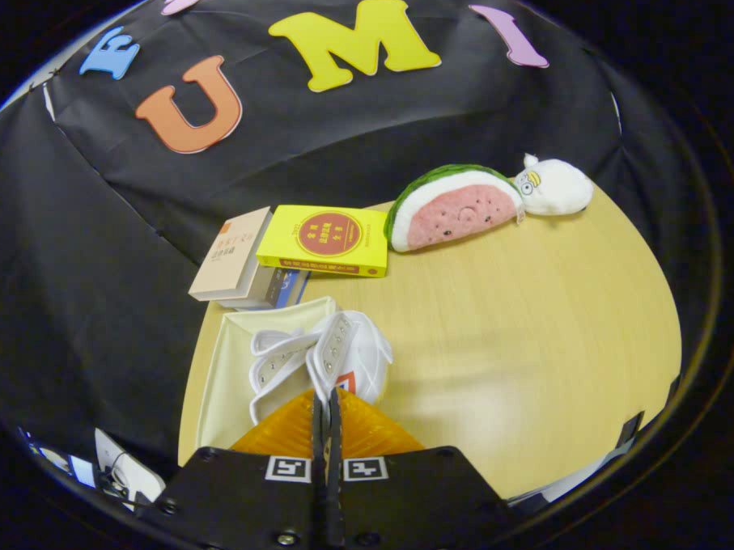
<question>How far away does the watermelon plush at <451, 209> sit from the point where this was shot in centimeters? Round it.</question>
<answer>46 cm</answer>
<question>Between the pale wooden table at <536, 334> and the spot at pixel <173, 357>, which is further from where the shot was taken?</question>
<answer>The spot at pixel <173, 357></answer>
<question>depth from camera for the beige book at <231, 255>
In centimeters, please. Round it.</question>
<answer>54 cm</answer>
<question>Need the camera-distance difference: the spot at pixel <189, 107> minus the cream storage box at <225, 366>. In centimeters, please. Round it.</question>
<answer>12 cm</answer>
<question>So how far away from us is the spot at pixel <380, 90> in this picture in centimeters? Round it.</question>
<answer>50 cm</answer>
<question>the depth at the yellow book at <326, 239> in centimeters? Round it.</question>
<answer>53 cm</answer>
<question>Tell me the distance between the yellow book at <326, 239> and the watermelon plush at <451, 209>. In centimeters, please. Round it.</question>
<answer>26 cm</answer>
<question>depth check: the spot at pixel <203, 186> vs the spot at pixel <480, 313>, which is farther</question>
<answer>The spot at pixel <203, 186></answer>
